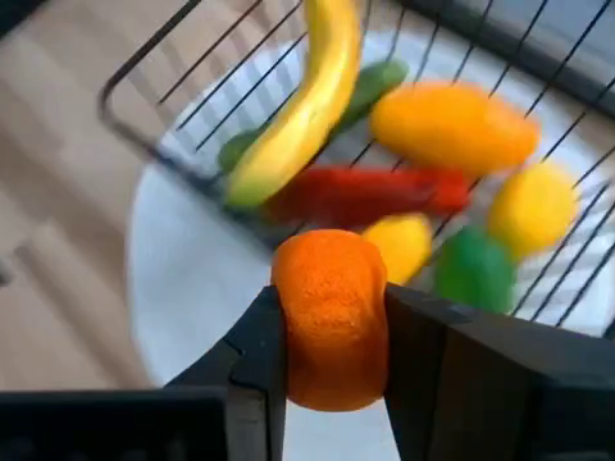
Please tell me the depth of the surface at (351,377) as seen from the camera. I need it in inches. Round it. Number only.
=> 3
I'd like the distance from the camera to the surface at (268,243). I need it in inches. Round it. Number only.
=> 13
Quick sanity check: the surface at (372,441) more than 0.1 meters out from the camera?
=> Yep
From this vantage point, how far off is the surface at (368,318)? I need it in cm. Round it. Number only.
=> 9
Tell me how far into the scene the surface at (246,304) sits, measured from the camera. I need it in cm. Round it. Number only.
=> 32
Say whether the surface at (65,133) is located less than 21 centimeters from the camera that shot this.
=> Nope
